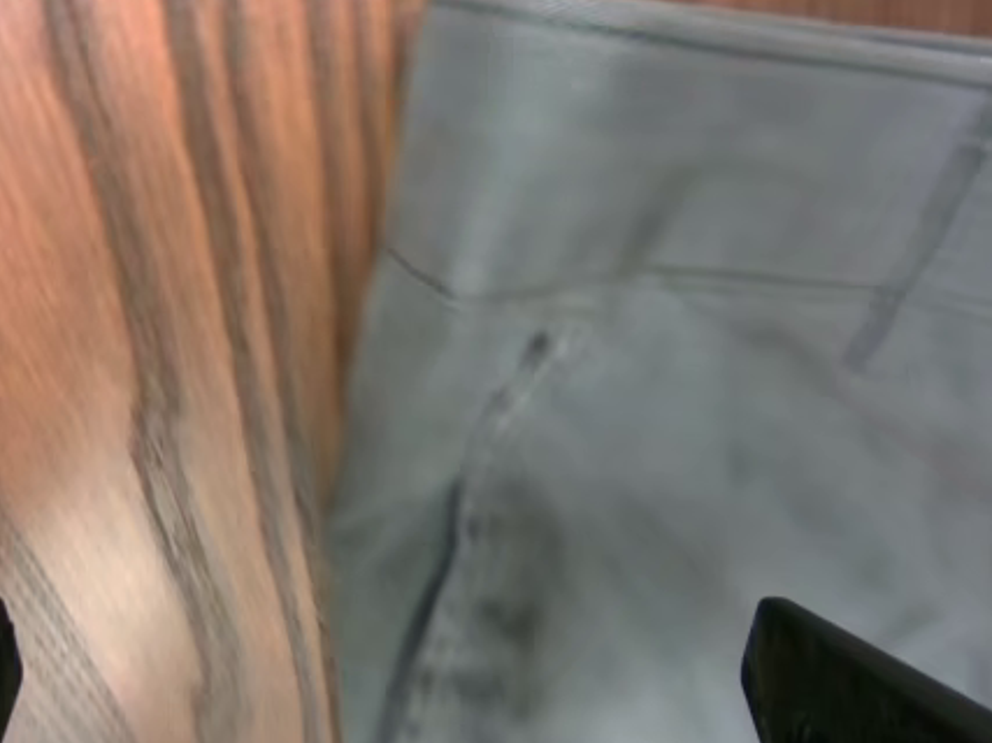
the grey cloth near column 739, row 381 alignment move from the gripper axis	6.8 cm right and 0.7 cm up
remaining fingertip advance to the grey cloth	5.8 cm
